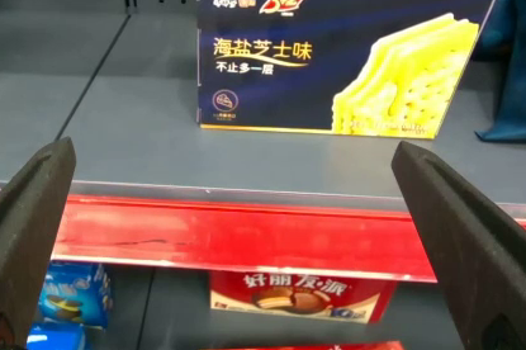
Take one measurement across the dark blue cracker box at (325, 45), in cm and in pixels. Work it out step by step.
True size ≈ 15.8 cm
Endpoints: (199, 41), (470, 51)
Size in pixels = √((470 − 199)² + (51 − 41)²) = 271 px
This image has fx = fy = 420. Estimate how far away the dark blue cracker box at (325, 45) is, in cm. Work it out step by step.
Distance from the camera = focal length × true size ÷ size in pixels = 420 × 15.8 ÷ 271 = 24.5 cm
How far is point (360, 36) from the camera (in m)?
0.239
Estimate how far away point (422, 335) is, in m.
0.595
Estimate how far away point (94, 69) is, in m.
0.359
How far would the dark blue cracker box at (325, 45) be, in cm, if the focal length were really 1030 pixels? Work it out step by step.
Distance from the camera = focal length × true size ÷ size in pixels = 1030 × 15.8 ÷ 271 = 60.1 cm
